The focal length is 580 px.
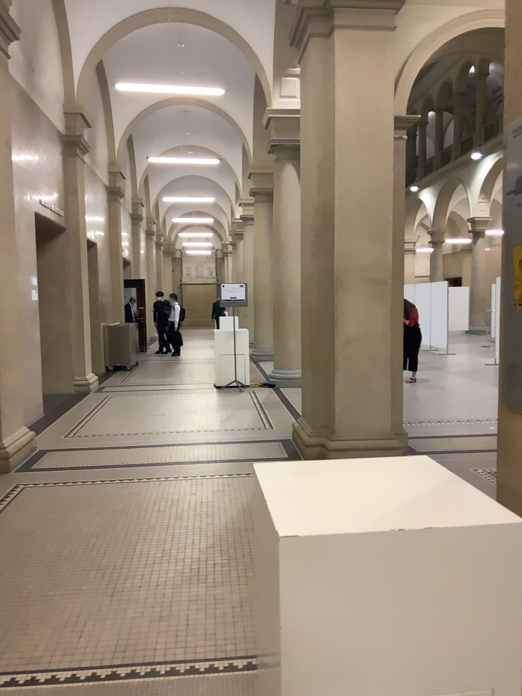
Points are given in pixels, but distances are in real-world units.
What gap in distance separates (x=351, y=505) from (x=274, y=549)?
0.23m

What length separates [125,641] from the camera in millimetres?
2578

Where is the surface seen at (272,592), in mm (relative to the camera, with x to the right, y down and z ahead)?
(33, 698, 1596)

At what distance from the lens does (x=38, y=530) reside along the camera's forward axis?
3.81 m

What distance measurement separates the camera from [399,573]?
4.43ft

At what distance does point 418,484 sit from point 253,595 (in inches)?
23.1

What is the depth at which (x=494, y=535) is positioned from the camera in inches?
53.9

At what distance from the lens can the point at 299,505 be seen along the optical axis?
1.49 metres

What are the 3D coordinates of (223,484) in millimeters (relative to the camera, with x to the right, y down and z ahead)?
(-301, 1170, 4703)

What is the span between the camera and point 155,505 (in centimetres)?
422

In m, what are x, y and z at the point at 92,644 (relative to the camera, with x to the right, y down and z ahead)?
(-0.74, 1.35, 2.56)

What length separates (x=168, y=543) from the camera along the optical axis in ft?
11.7

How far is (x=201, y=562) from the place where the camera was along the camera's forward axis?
332cm

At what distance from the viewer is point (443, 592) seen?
4.49ft
